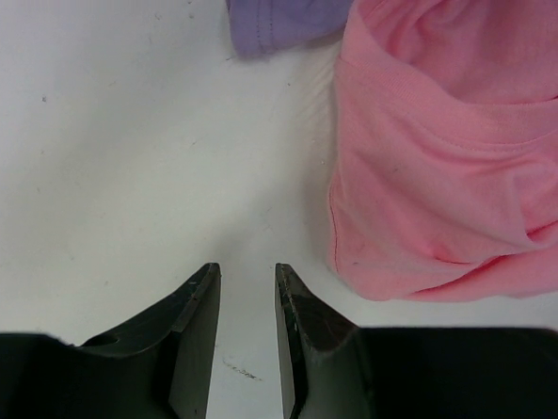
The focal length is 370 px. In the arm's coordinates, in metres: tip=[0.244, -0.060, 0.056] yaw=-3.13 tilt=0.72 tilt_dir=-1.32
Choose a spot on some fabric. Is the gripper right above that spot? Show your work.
Fabric: at (263, 25)
Spot straight below the gripper: (270, 240)
Gap right in the image ≈ 0.000 m
Gap up in the image ≈ 0.107 m
Image right, in the arm's axes = (cos(yaw), sin(yaw)) = (cos(-3.13), sin(-3.13)) = (-1.000, -0.012)
Image up, in the arm's axes = (-sin(yaw), cos(yaw)) = (0.012, -1.000)
Move = gap right · image right + gap up · image up = 0.000 · (-1.000, -0.012) + 0.107 · (0.012, -1.000) = (0.001, -0.107) m
Goal = tip + move = (0.244, -0.060) + (0.001, -0.107) = (0.245, -0.167) m
Distance to move = √(0.001² + (-0.107)²) = 0.107 m
Lined up (within 0.02 m)? 0.107 ≥ 0.02, so no
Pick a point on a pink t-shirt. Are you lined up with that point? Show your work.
Pink t-shirt: at (443, 188)
Spot straight below the gripper: (270, 240)
Gap right in the image ≈ 0.076 m
Gap up in the image ≈ 0.033 m
Image right, in the arm's axes = (cos(yaw), sin(yaw)) = (cos(-3.13), sin(-3.13)) = (-1.000, -0.012)
Image up, in the arm's axes = (-sin(yaw), cos(yaw)) = (0.012, -1.000)
Move = gap right · image right + gap up · image up = 0.076 · (-1.000, -0.012) + 0.033 · (0.012, -1.000) = (-0.076, -0.034) m
Goal = tip + move = (0.244, -0.060) + (-0.076, -0.034) = (0.168, -0.094) m
Distance to move = √((-0.076)² + (-0.034)²) = 0.083 m
Lined up (within 0.02 m)? 0.083 ≥ 0.02, so no
